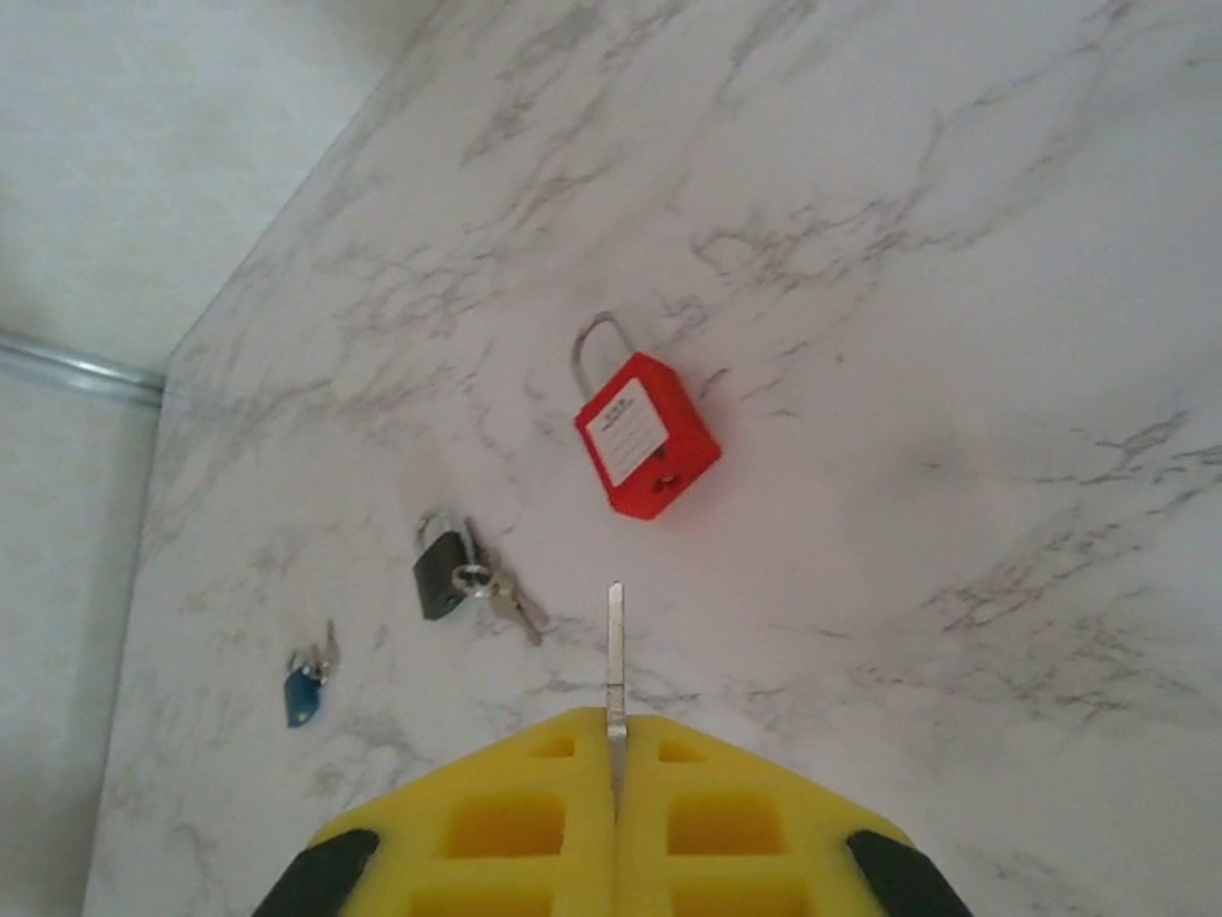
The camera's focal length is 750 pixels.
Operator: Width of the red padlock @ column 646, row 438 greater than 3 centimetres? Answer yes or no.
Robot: yes
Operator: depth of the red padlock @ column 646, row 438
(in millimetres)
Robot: 253 millimetres
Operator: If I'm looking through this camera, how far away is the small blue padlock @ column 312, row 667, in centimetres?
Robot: 41.8 centimetres
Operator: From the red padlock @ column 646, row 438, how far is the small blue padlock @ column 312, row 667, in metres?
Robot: 0.272 metres
